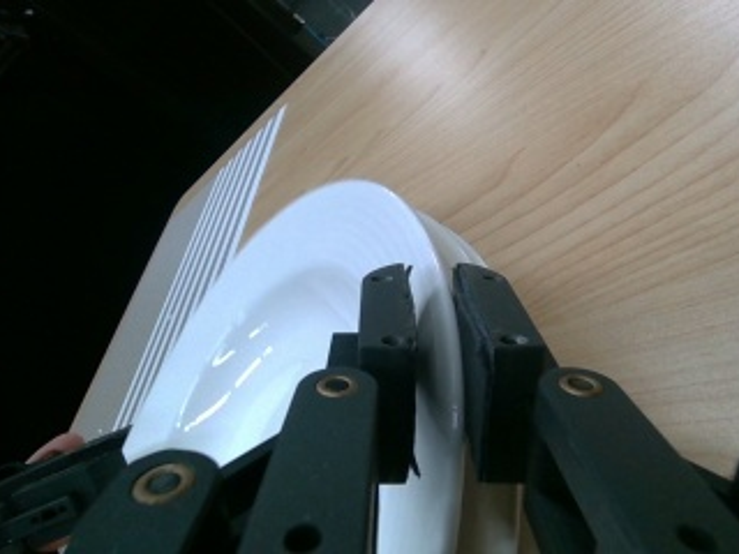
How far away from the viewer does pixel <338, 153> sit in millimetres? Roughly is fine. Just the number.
363
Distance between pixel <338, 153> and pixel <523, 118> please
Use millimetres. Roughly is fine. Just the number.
173
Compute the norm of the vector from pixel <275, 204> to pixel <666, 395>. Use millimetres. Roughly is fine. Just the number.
344
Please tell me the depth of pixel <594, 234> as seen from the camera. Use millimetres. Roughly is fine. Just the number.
158
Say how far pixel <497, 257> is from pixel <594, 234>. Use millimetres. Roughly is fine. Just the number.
38
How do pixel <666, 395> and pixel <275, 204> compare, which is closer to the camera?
pixel <666, 395>
